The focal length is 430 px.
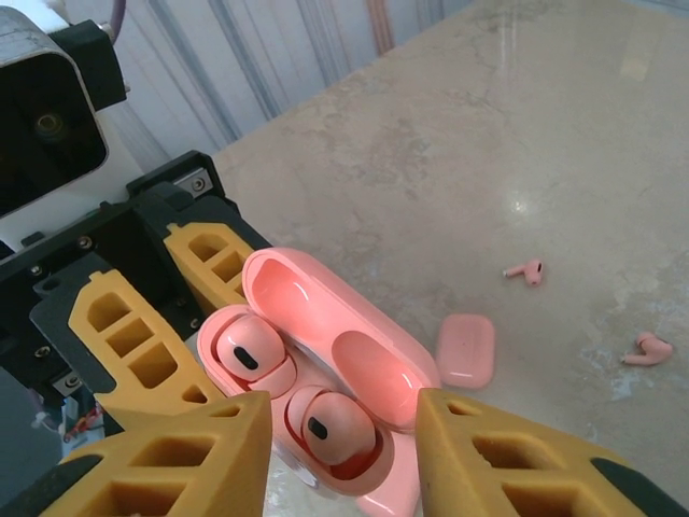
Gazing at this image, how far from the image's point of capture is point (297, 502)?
0.32 meters

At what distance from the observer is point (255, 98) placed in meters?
0.67

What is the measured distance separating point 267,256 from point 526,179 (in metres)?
0.40

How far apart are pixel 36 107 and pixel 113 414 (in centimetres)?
8.0

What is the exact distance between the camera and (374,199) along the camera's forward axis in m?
0.48

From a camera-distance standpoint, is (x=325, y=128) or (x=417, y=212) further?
(x=325, y=128)

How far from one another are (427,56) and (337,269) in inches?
14.85

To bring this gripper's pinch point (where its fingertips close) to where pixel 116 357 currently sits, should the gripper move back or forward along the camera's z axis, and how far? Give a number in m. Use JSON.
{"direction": "forward", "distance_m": 0.023}

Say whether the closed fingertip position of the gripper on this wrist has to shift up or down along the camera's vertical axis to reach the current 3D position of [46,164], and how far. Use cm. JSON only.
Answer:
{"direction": "up", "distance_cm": 5.9}

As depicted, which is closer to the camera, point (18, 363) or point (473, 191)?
point (18, 363)

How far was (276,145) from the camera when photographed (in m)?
0.59

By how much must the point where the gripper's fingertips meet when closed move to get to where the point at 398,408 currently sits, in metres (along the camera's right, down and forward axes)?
(0.013, 0.002, 0.006)

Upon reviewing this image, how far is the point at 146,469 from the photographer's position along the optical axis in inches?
2.39

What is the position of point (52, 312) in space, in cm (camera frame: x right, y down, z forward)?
(-8.6, 1.7, 12.5)

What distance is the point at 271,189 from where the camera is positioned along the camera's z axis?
0.54m

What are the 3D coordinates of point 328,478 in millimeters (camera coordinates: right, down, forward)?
(-3, 53, 101)

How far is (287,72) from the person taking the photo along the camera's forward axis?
670 mm

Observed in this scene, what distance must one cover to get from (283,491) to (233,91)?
0.55 metres

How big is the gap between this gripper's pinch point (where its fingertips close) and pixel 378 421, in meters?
0.01

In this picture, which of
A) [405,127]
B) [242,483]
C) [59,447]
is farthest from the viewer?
[405,127]

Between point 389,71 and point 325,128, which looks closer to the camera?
point 325,128

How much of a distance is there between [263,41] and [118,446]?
661 mm

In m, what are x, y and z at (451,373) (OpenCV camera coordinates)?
(0.084, 0.090, 0.324)

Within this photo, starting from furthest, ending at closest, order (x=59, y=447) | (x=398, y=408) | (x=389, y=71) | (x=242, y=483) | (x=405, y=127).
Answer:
(x=389, y=71) → (x=405, y=127) → (x=59, y=447) → (x=398, y=408) → (x=242, y=483)

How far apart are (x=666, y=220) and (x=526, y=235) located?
114mm

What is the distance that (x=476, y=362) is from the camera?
323mm

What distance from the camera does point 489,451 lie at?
0.236ft
